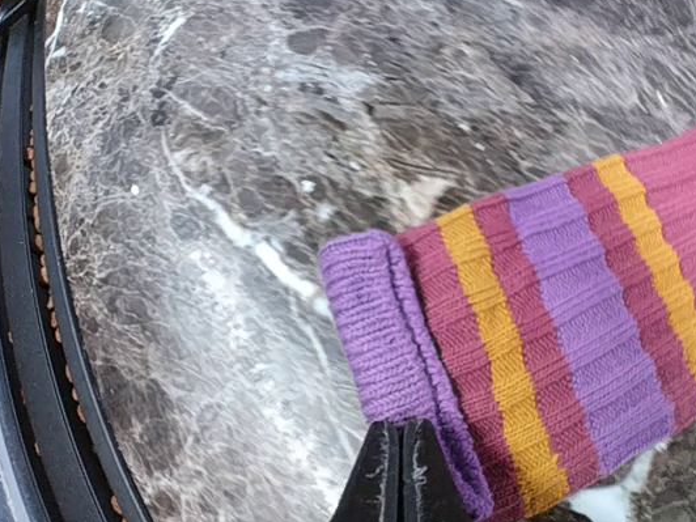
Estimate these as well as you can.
Left or right of the gripper: the striped cloth at <565, 318>? Answer: Right.
how much further does the gripper need to advance to be level with the striped cloth at <565, 318> Answer: Approx. 21 mm.
